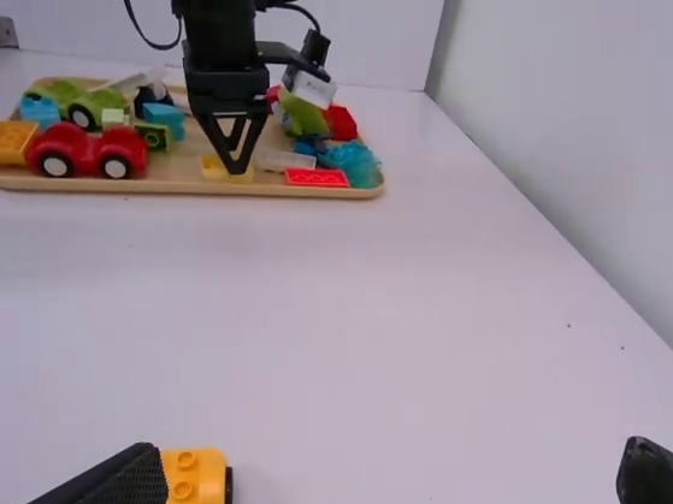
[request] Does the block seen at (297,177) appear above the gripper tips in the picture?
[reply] Yep.
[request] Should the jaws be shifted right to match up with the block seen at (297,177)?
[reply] Nope.
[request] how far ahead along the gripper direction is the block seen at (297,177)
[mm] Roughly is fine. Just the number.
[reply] 431
